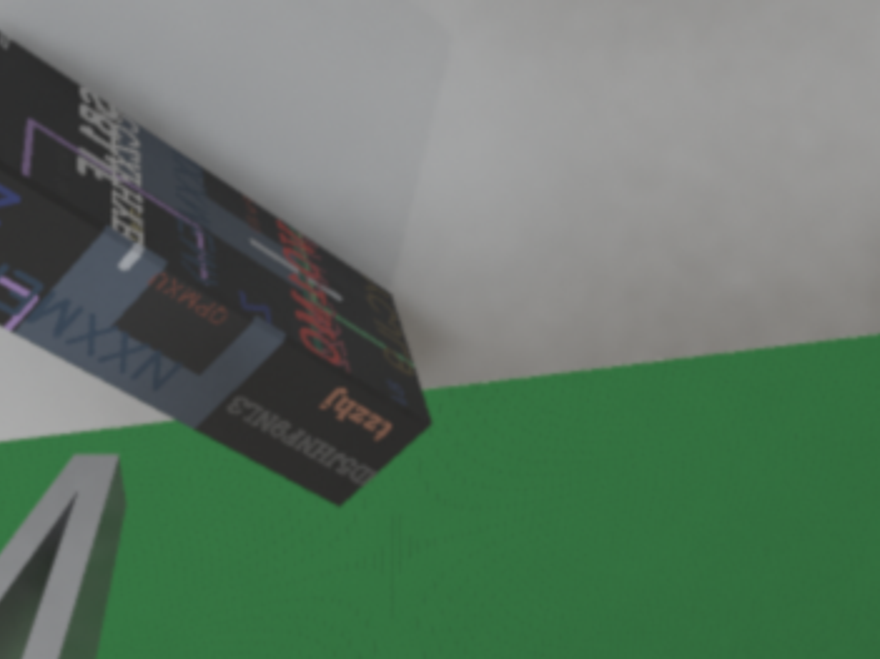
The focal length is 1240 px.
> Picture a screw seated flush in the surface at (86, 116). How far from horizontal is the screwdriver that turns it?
Around 0 deg
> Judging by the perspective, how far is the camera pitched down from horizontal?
Around 50 deg
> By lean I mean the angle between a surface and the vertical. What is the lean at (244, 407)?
Around 90 deg
